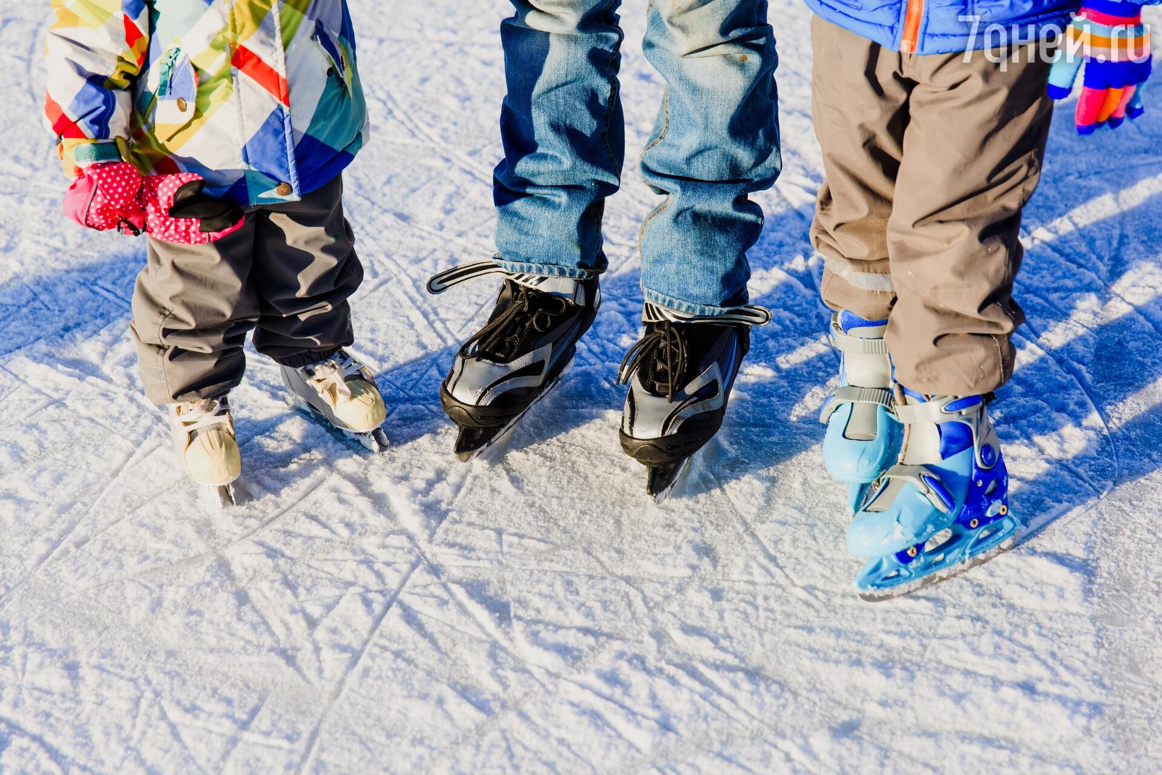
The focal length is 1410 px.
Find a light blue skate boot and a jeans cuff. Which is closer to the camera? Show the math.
Light blue skate boot: at (935, 500), depth ≈ 153.6 cm
Jeans cuff: at (549, 270), depth ≈ 179.2 cm
Depths: 153.6 < 179.2
Answer: light blue skate boot
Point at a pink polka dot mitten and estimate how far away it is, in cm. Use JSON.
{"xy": [186, 211], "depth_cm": 148.7}
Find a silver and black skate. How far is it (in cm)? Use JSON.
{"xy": [681, 387], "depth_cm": 168.7}
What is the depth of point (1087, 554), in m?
1.602
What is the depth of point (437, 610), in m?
1.569
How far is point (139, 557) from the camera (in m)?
1.640
